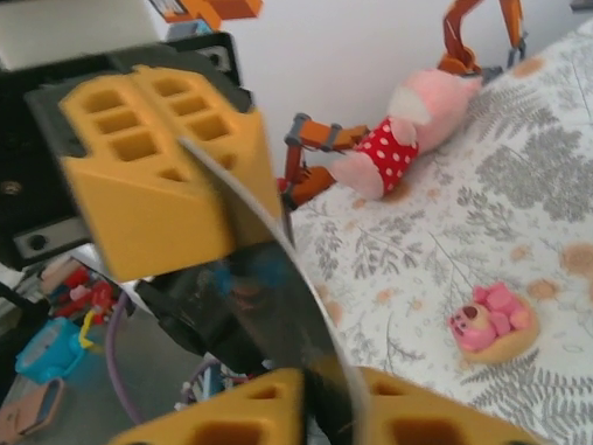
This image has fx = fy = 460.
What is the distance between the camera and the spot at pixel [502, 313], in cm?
Around 31.6 cm
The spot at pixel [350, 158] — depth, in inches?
Around 20.8 in
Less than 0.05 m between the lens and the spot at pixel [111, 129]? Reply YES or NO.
NO
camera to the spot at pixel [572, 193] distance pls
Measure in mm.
Around 394 mm
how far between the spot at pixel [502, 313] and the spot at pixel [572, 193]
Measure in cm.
Around 15.6 cm
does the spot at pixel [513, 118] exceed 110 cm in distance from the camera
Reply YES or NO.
NO
